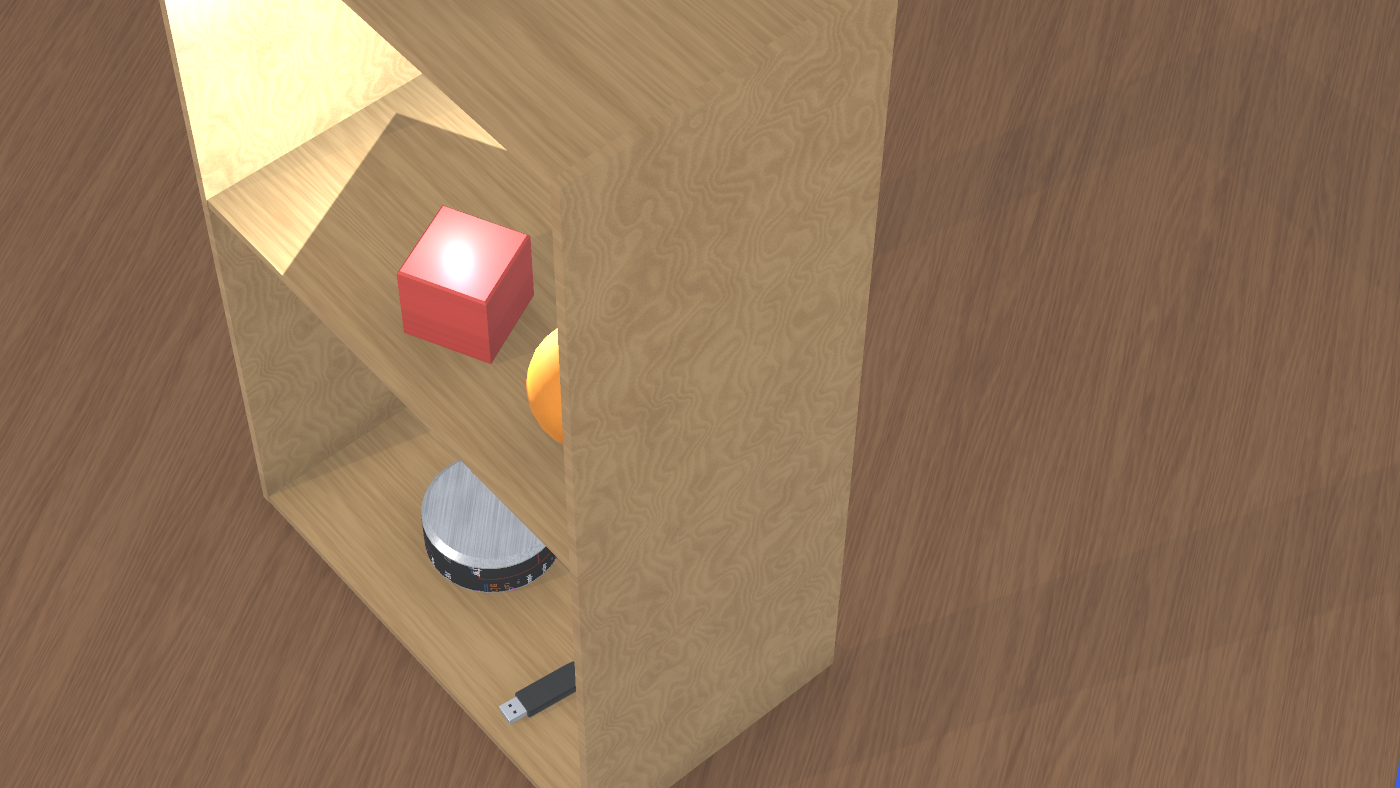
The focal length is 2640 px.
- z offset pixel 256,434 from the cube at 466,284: 0.3 meters.
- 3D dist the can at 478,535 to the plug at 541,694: 0.1 meters.
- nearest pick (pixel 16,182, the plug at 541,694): The plug at 541,694.
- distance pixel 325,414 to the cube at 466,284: 0.3 meters.
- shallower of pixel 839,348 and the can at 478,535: Pixel 839,348.
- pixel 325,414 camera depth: 1.6 meters.
